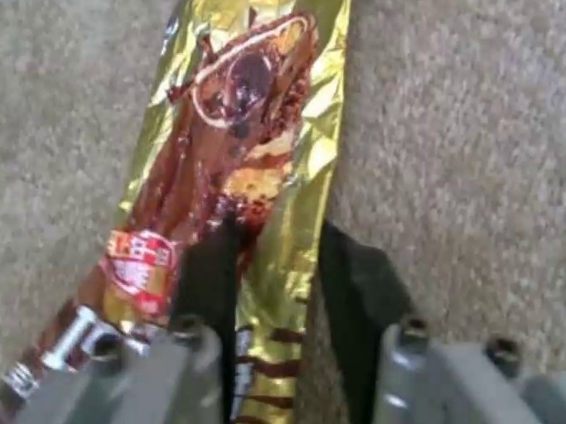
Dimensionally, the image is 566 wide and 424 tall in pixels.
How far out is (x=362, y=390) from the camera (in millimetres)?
92

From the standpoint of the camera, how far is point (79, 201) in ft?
0.475

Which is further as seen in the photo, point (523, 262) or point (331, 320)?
point (523, 262)

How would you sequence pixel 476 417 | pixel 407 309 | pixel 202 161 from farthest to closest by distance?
pixel 202 161, pixel 407 309, pixel 476 417

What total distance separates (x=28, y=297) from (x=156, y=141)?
6.5 cm

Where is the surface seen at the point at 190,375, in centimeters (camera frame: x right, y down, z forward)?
(-1.8, 2.3, 7.4)

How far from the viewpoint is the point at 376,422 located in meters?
0.088

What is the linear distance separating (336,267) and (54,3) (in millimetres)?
151

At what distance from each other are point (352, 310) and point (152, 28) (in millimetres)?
121

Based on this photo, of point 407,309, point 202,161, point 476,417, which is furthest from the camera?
point 202,161

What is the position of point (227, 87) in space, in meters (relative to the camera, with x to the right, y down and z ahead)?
(-0.018, -0.030, 0.132)

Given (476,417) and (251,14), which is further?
(251,14)

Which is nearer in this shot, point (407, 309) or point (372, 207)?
point (407, 309)

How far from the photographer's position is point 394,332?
85mm

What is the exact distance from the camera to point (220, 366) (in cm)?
8.3

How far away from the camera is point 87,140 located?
151mm

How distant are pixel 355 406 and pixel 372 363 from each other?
1.3 cm

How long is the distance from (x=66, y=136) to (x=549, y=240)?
171 millimetres

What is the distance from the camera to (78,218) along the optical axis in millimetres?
143

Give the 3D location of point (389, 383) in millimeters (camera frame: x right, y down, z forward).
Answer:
(22, 26, 83)

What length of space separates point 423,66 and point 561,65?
0.147 ft

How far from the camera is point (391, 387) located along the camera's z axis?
83 millimetres

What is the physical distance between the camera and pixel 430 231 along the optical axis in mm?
136
